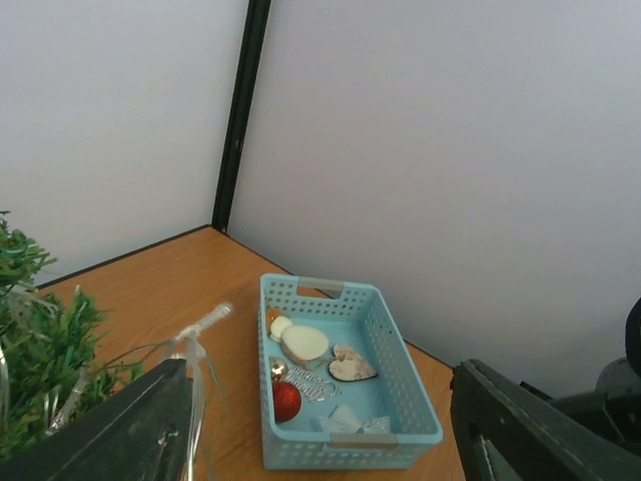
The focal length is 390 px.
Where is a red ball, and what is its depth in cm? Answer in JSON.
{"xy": [287, 400], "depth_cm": 49.3}
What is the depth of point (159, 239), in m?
0.823
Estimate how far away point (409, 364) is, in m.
0.553
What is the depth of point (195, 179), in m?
0.833
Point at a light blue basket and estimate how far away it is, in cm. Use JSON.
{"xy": [357, 320], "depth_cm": 71.1}
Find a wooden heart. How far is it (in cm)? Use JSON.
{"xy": [351, 368], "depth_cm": 61.6}
